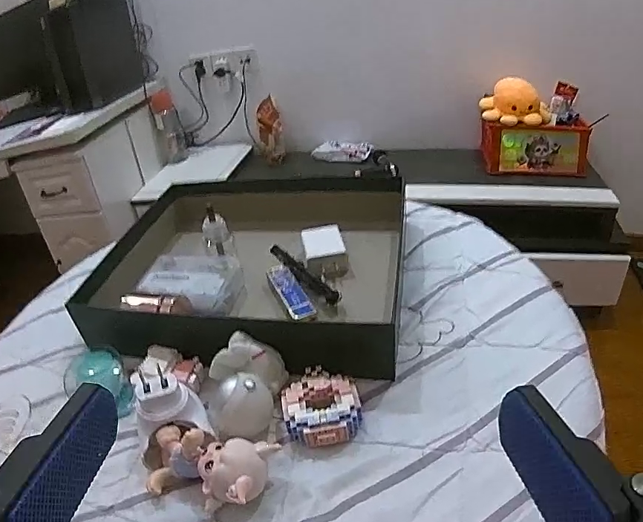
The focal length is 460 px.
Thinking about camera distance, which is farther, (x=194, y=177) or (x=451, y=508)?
(x=194, y=177)

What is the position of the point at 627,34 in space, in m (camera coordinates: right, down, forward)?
(1.021, -0.744, 1.128)

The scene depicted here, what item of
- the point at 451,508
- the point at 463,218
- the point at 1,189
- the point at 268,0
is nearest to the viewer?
the point at 451,508

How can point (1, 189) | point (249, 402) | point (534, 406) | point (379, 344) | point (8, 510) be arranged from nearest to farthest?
point (8, 510)
point (534, 406)
point (249, 402)
point (379, 344)
point (1, 189)

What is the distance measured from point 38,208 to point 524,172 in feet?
4.939

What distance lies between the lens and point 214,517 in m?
0.243

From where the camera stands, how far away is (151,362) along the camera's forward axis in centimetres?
33.0

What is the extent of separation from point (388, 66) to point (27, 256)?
1943mm

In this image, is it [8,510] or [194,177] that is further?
[194,177]

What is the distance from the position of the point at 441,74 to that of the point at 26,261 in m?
2.065

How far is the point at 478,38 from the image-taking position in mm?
1268

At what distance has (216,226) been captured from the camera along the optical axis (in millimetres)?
435

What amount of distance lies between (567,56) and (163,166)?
1442mm

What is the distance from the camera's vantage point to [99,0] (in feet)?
3.808

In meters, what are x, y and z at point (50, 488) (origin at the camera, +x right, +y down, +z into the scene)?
(-0.052, 0.044, 0.069)

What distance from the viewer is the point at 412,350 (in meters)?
0.345

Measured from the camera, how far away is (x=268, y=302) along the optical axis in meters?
0.414

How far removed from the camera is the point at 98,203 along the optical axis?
3.979 ft

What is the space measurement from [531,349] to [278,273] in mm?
232

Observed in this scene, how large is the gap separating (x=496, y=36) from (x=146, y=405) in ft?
4.695

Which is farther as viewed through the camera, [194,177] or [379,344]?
[194,177]

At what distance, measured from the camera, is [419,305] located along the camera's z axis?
0.386 meters

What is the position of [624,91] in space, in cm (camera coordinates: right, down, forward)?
(104.0, -57.4, 123.9)
